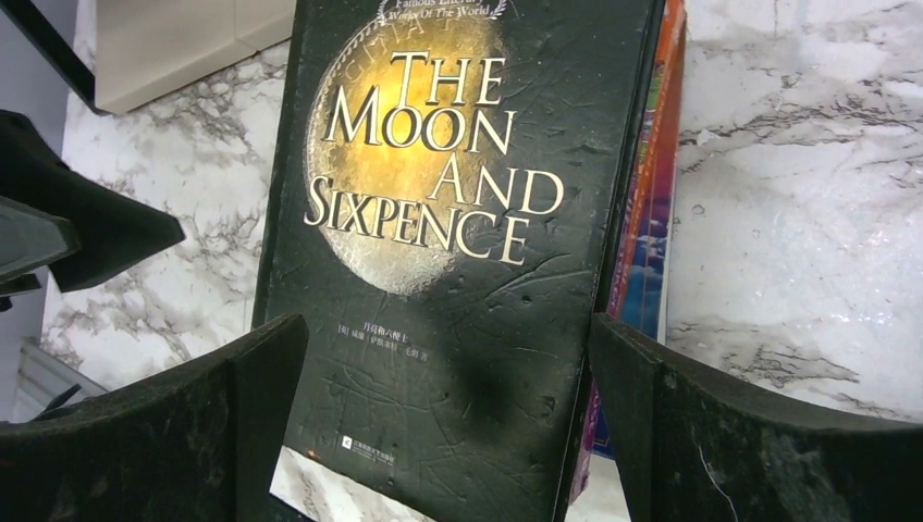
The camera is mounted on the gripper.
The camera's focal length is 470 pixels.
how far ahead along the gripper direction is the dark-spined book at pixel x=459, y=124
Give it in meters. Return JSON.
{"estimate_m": 0.06}
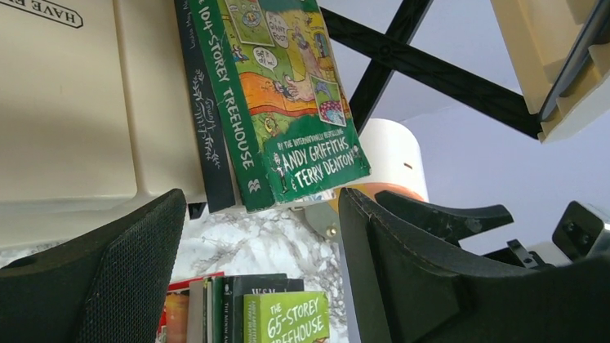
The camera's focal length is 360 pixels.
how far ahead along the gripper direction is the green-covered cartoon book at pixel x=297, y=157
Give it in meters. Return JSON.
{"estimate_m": 0.06}
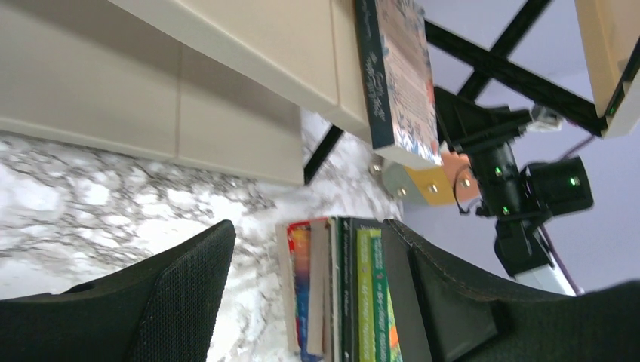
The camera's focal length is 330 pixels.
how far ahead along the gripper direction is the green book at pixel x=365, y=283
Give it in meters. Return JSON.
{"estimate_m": 0.10}
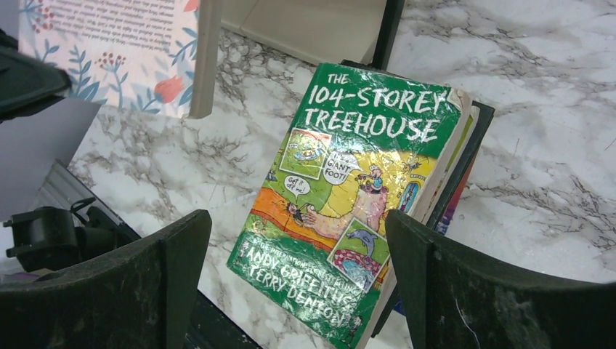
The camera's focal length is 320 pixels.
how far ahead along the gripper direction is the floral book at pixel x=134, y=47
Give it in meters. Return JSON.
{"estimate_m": 0.13}
